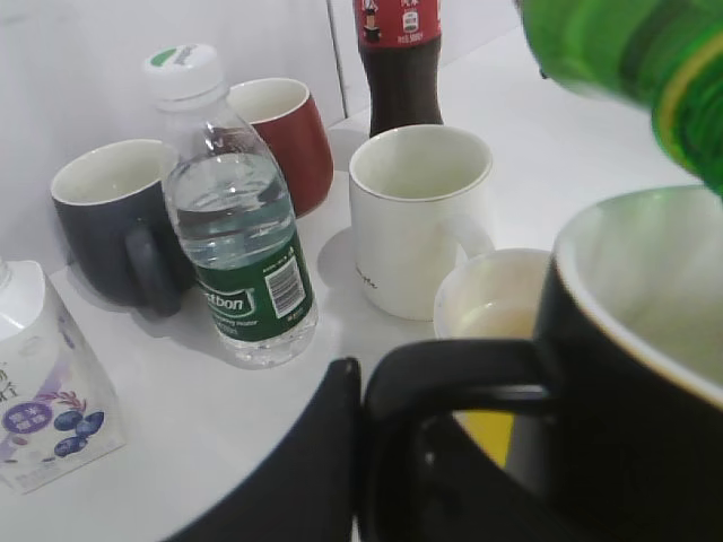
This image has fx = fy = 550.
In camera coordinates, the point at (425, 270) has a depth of 307 mm.
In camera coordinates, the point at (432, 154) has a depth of 344 mm.
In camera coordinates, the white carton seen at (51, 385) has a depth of 252 mm.
